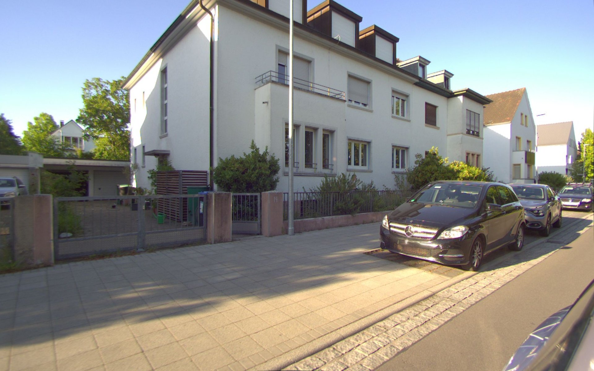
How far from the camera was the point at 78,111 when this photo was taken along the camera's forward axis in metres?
32.4

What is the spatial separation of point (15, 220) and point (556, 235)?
13104mm

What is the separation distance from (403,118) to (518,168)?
21.6 metres

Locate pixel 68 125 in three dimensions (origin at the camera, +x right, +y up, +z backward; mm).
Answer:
(-38465, 9415, -52641)

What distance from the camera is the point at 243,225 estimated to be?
8.24m

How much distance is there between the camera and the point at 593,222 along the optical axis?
39.3ft

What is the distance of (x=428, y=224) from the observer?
217 inches

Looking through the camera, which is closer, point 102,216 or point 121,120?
point 102,216

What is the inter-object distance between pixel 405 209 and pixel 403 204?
450mm

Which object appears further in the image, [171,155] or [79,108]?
[79,108]

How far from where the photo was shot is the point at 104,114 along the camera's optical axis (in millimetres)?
30621

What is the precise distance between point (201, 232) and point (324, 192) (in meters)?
4.49

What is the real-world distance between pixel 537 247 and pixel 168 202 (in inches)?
435

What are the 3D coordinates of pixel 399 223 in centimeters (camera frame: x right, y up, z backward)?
(204, -77, -587)

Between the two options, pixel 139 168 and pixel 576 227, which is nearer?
pixel 576 227

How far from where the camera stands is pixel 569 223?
38.5ft

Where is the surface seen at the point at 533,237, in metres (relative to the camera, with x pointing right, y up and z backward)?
(6.78, -1.52, -8.65)

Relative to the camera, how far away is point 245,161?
9371mm

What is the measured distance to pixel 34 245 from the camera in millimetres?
5022

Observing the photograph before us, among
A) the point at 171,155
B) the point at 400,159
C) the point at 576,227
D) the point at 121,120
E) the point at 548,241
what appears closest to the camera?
the point at 548,241

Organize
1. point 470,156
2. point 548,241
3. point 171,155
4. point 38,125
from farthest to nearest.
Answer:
point 38,125, point 470,156, point 171,155, point 548,241

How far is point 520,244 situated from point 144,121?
1772cm

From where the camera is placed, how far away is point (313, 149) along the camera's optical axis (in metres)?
12.1
